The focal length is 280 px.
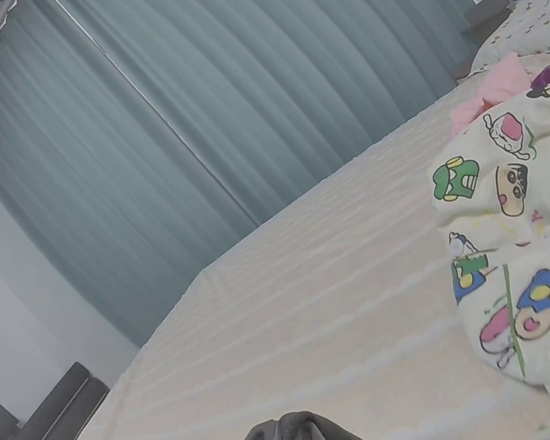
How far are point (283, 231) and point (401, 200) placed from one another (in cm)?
48.3

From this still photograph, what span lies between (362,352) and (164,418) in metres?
0.341

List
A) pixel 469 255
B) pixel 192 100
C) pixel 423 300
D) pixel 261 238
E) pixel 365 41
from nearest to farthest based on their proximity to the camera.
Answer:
pixel 469 255
pixel 423 300
pixel 261 238
pixel 365 41
pixel 192 100

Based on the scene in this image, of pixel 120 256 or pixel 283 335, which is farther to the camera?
pixel 120 256

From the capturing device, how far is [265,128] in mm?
1521

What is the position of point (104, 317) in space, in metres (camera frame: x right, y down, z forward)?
(-1.485, 0.786, 2.079)

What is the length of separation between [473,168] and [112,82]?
1886 mm

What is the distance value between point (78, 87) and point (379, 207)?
194.1cm

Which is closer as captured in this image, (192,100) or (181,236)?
(192,100)

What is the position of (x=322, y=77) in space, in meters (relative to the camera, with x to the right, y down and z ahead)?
(0.239, -0.742, 1.404)

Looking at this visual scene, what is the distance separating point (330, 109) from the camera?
1.443 metres

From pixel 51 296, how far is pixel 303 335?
94.56 inches

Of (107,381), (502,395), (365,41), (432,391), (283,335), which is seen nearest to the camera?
(502,395)

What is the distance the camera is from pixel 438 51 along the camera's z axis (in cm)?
127.8

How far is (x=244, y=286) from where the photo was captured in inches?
25.63

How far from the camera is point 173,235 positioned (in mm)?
1787

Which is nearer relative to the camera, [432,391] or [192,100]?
[432,391]

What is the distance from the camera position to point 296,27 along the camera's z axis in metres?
1.336

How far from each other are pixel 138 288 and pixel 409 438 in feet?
7.172

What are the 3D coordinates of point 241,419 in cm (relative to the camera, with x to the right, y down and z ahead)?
(-3.6, 20.6, 24.3)

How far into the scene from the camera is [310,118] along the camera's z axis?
1.470 metres

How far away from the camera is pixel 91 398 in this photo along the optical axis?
1507 millimetres

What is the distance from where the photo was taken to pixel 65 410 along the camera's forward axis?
1.345 m
